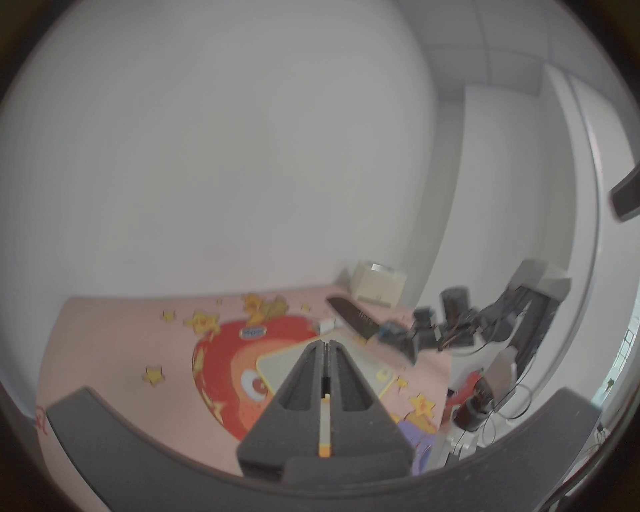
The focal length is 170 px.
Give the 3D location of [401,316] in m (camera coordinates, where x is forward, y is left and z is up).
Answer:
(0.706, -0.361, -0.277)

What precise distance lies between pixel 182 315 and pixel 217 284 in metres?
0.134

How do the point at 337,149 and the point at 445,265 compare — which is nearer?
the point at 337,149

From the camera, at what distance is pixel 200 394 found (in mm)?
182

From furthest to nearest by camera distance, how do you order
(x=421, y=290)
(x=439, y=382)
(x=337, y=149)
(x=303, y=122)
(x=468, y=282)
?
(x=421, y=290) > (x=468, y=282) > (x=337, y=149) > (x=303, y=122) > (x=439, y=382)

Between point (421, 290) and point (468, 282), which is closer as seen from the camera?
point (468, 282)

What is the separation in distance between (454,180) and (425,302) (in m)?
0.986

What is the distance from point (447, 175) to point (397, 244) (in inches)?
27.19

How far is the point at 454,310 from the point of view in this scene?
11.08 inches

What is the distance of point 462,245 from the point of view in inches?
40.41

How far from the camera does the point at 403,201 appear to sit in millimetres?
1105

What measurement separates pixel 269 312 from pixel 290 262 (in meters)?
0.197

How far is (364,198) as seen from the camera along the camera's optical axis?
78.9 centimetres

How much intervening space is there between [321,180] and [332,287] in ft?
1.624

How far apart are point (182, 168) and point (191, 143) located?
6.1 centimetres

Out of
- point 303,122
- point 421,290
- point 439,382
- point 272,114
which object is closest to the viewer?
point 439,382

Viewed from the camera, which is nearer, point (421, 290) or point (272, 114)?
point (272, 114)

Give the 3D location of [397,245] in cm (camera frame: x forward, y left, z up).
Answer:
(121.6, -57.4, 7.2)

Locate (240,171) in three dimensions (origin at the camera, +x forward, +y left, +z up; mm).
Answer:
(391, 204, 213)

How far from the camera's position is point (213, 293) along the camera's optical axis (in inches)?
17.24

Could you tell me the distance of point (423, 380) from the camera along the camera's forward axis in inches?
13.23

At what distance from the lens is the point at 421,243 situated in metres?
1.276

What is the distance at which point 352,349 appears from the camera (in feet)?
1.367
